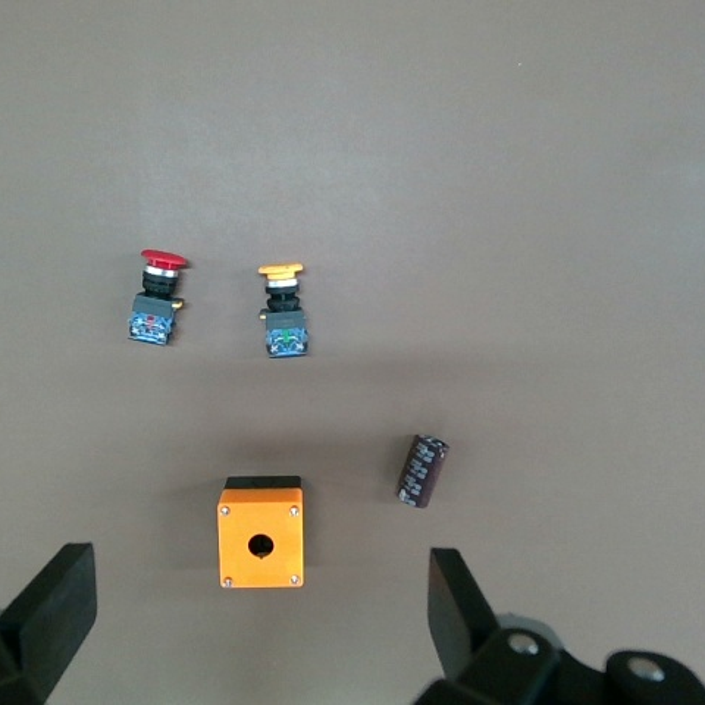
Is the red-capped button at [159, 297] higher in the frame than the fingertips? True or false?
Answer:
True.
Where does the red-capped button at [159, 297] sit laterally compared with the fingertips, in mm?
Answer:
Probably 112 mm left.
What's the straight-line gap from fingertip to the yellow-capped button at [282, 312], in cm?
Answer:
Estimated at 34.5 cm.
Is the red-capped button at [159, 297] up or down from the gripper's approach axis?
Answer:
It's up in the gripper's frame.
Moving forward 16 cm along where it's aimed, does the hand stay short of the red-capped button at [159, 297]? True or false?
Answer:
True.
